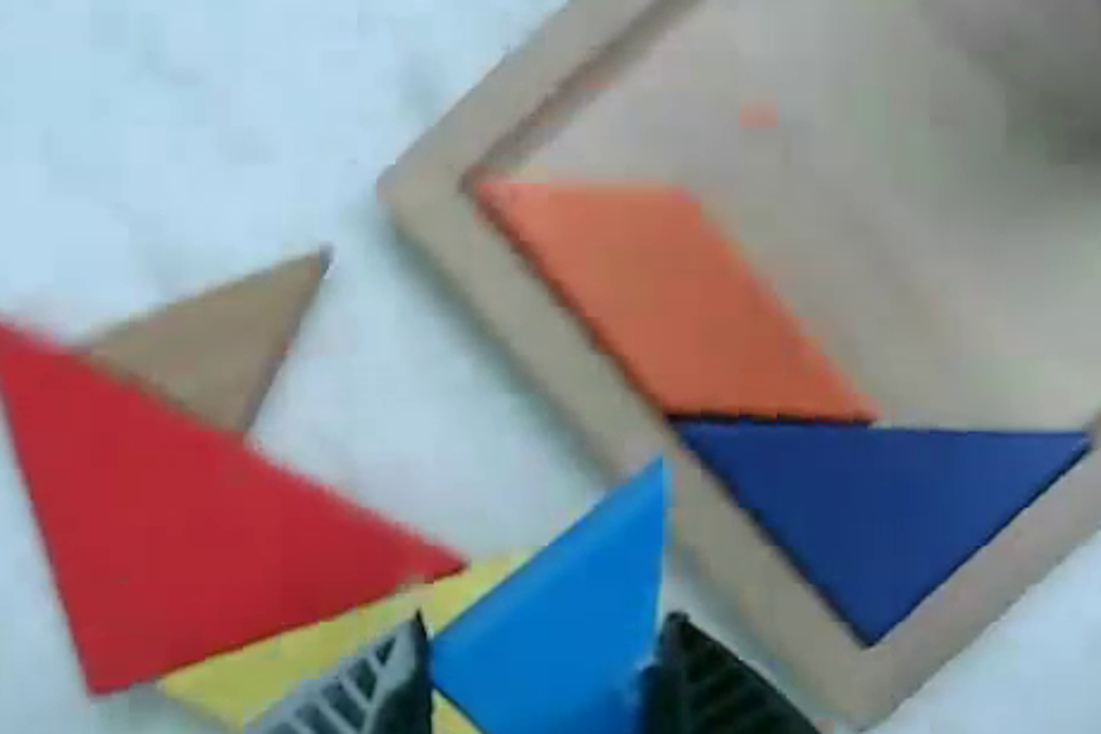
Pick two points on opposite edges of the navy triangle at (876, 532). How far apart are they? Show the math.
Real size ≈ 3.5 cm
Endpoints: (871, 644), (881, 430)
Size in the image = √((881 - 871)² + (644 - 430)²) = 214 px
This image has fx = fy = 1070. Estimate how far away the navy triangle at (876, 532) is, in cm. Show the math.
Depth = focal length · real size / size in the image = 1070 · 3.5 / 214 = 17.5 cm
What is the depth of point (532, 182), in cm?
18.3
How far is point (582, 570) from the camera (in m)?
0.113
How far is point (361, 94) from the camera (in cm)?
18.8
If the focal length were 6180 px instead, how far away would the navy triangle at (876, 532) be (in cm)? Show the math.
Depth = focal length · real size / size in the image = 6180 · 3.5 / 214 = 101.1 cm
